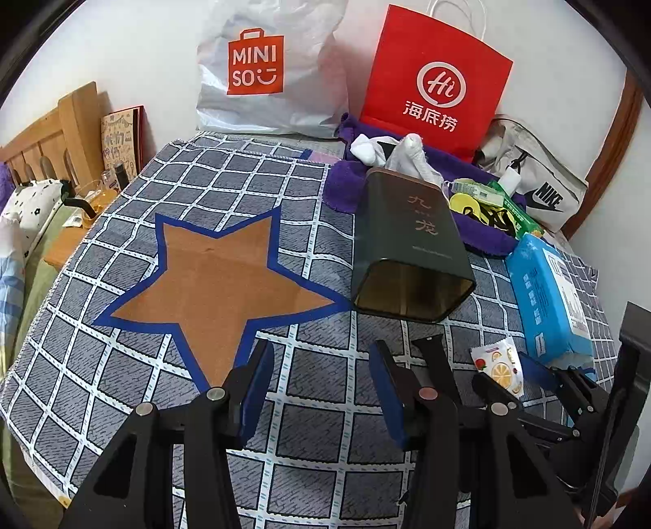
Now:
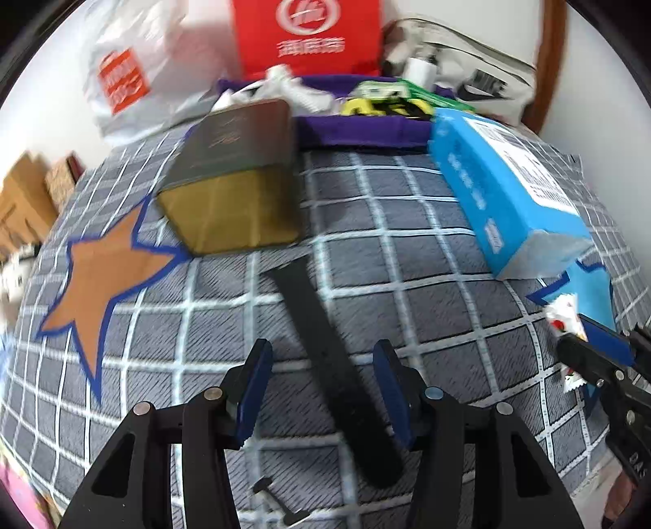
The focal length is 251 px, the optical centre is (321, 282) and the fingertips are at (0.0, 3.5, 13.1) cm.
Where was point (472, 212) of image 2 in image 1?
[529, 322]
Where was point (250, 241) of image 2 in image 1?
[400, 310]
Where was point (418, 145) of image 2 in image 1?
[503, 255]
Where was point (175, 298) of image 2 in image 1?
[338, 343]
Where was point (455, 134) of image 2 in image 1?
[535, 263]
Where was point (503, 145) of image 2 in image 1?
[561, 279]
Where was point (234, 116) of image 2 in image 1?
[414, 196]
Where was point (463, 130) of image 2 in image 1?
[541, 261]
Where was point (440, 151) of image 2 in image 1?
[517, 265]
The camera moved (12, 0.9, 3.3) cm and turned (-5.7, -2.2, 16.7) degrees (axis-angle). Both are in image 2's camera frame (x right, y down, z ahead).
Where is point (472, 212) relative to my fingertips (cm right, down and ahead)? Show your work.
Match in image 1: (529, 322)
Lens distortion: too large to triangulate
Estimated depth: about 15.8 cm
Right of the camera: about 11.4 cm
Down from the camera: about -5.3 cm
Offset = (right, down, depth) - fingertips = (11.4, -5.3, 15.8) - (0.0, 3.5, 13.1) = (11.4, -8.8, 2.7) cm
If I closed now, would that point be between the fingertips? no
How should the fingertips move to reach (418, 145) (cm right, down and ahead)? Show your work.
Match in image 1: (503, 255)
Lens distortion: too large to triangulate
Estimated depth: about 20.5 cm
Right of the camera: about 9.4 cm
Down from the camera: about -13.4 cm
Offset = (right, down, depth) - fingertips = (9.4, -13.4, 20.5) - (0.0, 3.5, 13.1) = (9.4, -16.9, 7.4) cm
If I closed now, would that point be between the fingertips? no
